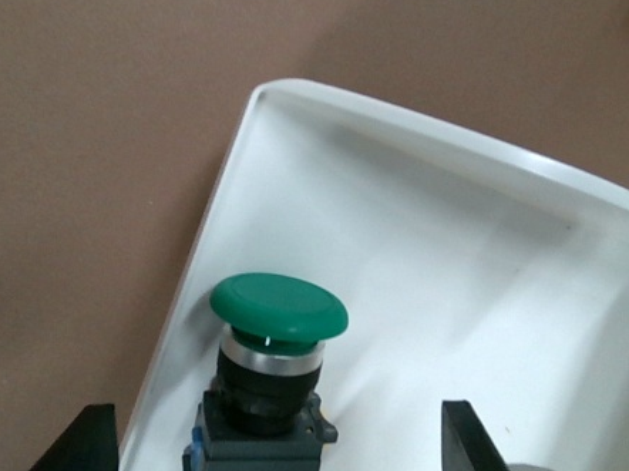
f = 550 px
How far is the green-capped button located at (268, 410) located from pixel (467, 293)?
Looks like 8.1 cm.
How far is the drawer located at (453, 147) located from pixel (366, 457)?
Looks like 11.5 cm.
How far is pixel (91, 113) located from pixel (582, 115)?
Looks like 23.9 cm.
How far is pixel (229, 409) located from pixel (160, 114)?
Looks like 13.3 cm.
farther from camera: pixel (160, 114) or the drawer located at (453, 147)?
pixel (160, 114)
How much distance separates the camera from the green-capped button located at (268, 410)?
Close to 14.5 cm.
